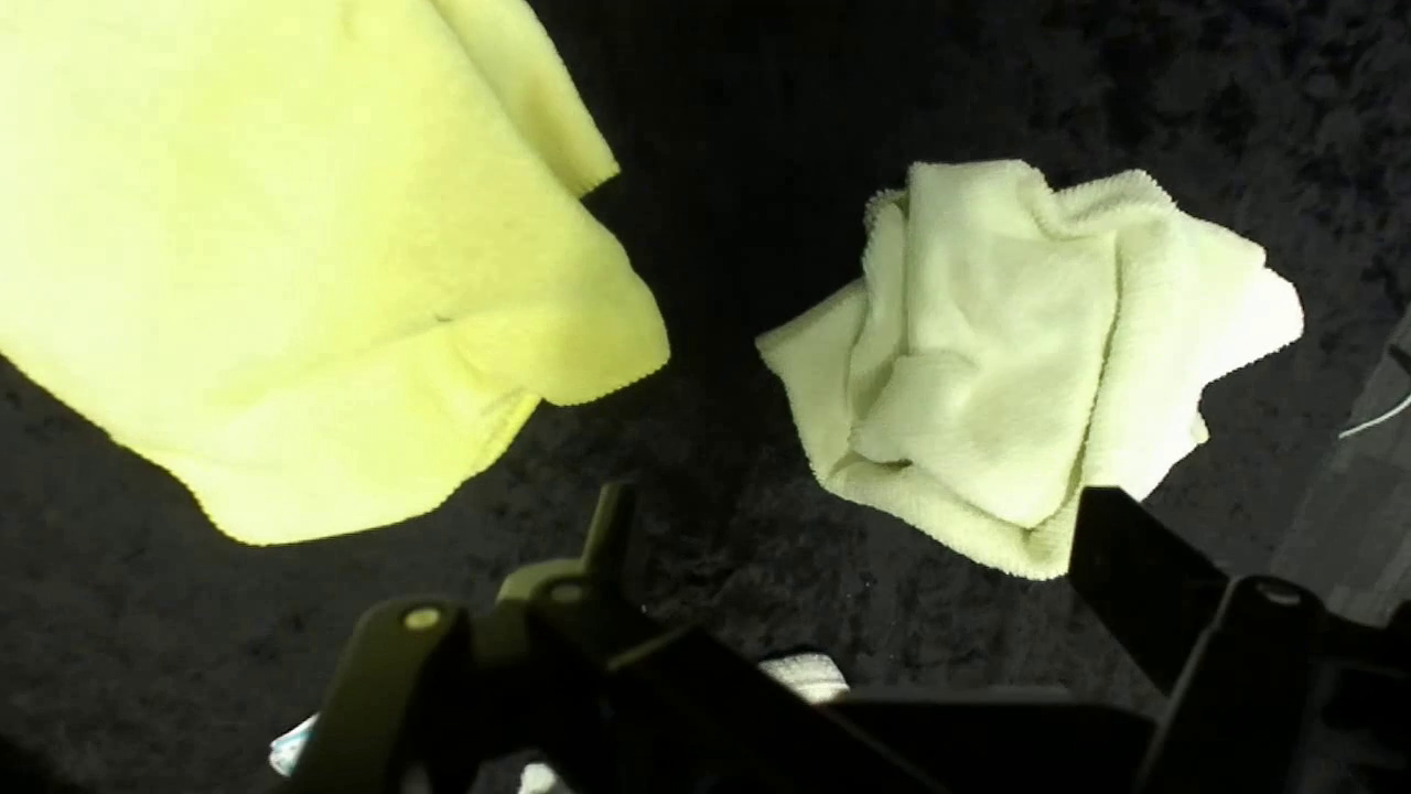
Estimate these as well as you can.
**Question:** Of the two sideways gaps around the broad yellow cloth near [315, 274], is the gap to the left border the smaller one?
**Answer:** Yes

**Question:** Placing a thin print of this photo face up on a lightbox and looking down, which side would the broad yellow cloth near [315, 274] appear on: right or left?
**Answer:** Left

